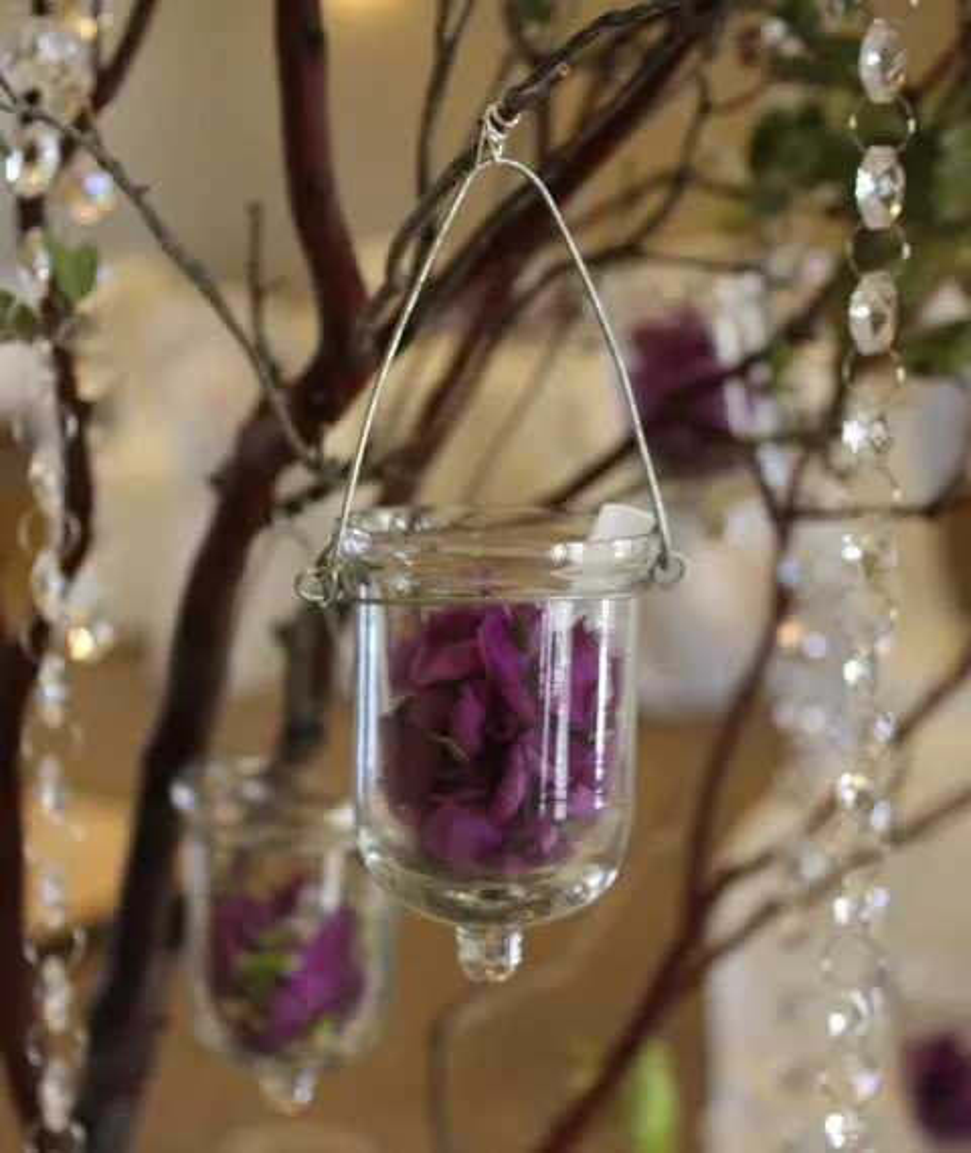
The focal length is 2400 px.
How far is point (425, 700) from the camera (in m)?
0.515
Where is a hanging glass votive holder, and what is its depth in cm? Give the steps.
Location: (492, 680)
Edges: (492, 978), (498, 116)
Apparent size = sqrt((498 - 492)^2 + (978 - 116)^2) = 862 px
Actual size: about 18.6 cm
Depth = focal length * actual size / apparent size = 2400 * 18.6 / 862 = 51.8 cm
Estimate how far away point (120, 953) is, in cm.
68.8
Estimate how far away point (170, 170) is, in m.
0.635
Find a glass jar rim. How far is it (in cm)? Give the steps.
Location: (494, 553)
Edges: (340, 553), (660, 557)
Apparent size = sqrt((660 - 340)^2 + (557 - 553)^2) = 320 px
Actual size: about 6.9 cm
Depth = focal length * actual size / apparent size = 2400 * 6.9 / 320 = 51.8 cm
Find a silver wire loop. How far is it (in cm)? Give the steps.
Location: (490, 156)
Edges: (332, 601), (518, 120)
Apparent size = sqrt((518 - 332)^2 + (601 - 120)^2) = 516 px
Actual size: about 10.8 cm
Depth = focal length * actual size / apparent size = 2400 * 10.8 / 516 = 50.2 cm
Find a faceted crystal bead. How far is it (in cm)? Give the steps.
Location: (883, 61)
Edges: (880, 17), (885, 102)
Apparent size = sqrt((885 - 880)^2 + (102 - 17)^2) = 85 px
Actual size: about 1.8 cm
Depth = focal length * actual size / apparent size = 2400 * 1.8 / 85 = 50.8 cm
